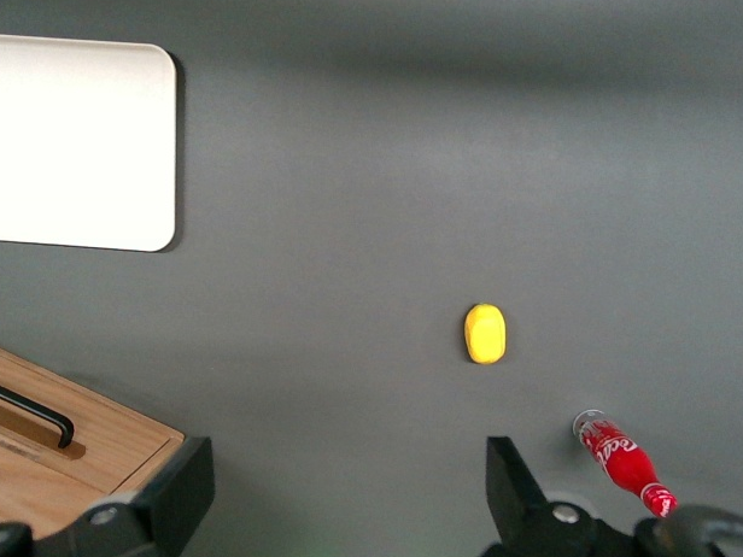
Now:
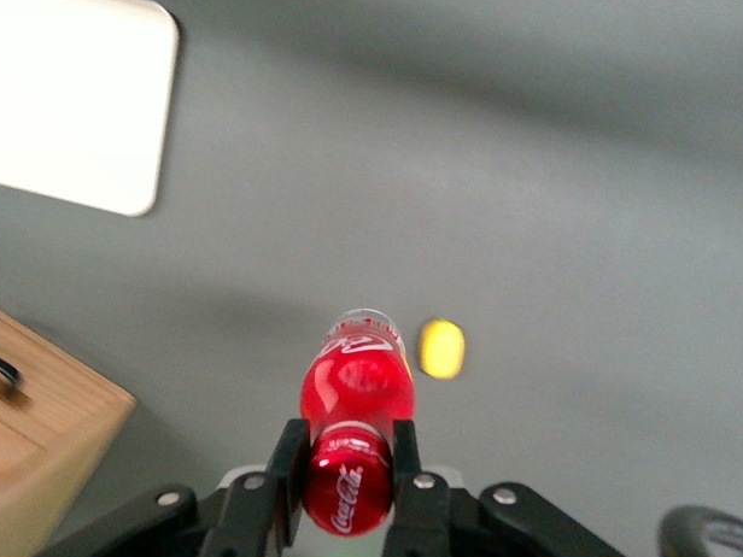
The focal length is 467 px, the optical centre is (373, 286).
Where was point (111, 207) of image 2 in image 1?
[136, 248]
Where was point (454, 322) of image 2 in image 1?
[493, 304]
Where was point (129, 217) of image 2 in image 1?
[154, 253]
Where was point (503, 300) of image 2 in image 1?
[540, 274]
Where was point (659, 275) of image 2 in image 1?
[695, 221]
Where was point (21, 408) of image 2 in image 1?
[77, 456]
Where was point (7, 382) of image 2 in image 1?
[62, 433]
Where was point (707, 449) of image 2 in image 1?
out of view
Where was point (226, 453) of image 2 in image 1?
[284, 478]
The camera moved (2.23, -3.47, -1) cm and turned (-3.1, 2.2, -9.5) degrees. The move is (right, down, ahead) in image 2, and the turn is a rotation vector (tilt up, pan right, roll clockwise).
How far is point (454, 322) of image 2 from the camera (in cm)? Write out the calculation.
Same point in image 1: (493, 304)
Lens distortion: small
With the camera's turn undone = (493, 304) rotated by (3.1, -2.2, 9.5) degrees = (471, 297)
Parallax in y = 297 - 322 = -25 px
Pixels from centre = 297 - 286 = 11 px
Depth = (focal length × move down - pixels from centre × move ahead) / parallax = (467 × (-3.47) - 11 × (-1)) / (-25) = (-1620.49 - (-11)) / (-25) = -1609.49 / (-25) = 64.4 cm
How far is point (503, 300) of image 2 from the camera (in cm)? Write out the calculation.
Same point in image 1: (540, 274)
Lens distortion: small
With the camera's turn undone = (540, 274) rotated by (3.1, -2.2, 9.5) degrees = (522, 275)
Parallax in y = 275 - 300 = -25 px
Pixels from centre = 275 - 286 = -11 px
Depth = (focal length × move down - pixels from centre × move ahead) / parallax = (467 × (-3.47) - (-11) × (-1)) / (-25) = (-1620.49 - 11) / (-25) = -1631.49 / (-25) = 65.3 cm
